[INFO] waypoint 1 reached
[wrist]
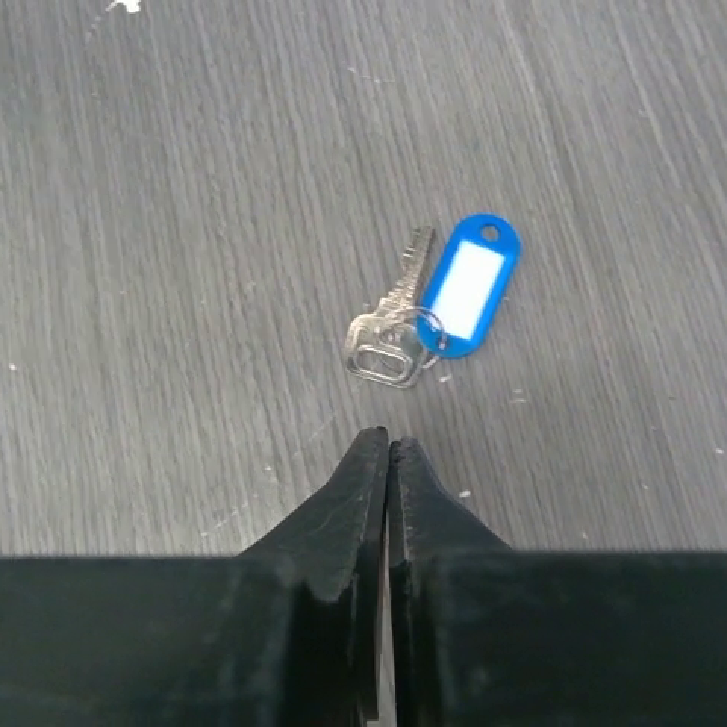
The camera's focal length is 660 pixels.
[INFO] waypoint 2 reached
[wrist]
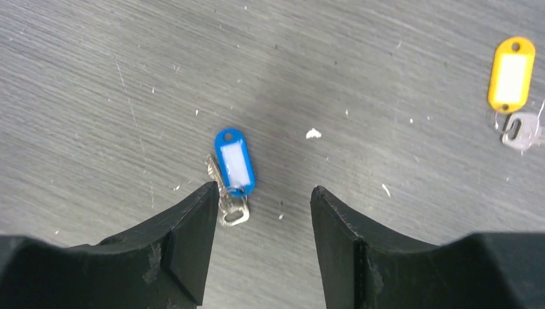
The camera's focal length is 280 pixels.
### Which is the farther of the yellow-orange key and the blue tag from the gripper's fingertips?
The yellow-orange key

